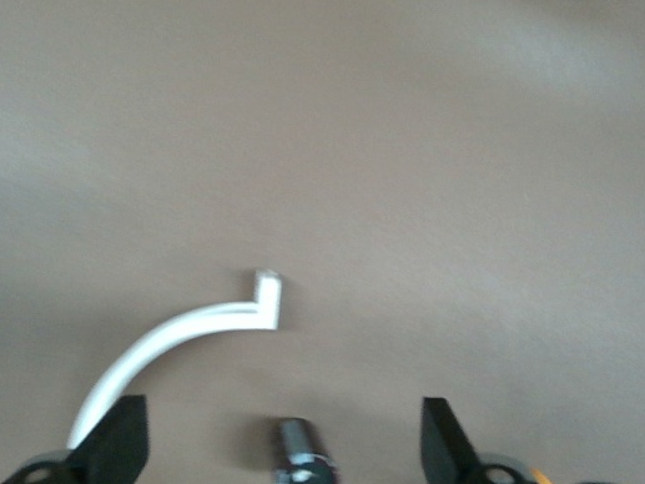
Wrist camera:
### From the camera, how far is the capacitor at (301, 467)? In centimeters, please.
21.2 centimeters.

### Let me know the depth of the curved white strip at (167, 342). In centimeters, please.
22.5 centimeters.

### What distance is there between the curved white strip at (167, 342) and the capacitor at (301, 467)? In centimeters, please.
8.3 centimeters.

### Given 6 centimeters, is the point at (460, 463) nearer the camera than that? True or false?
False.

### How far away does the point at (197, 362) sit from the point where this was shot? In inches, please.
9.9 inches.

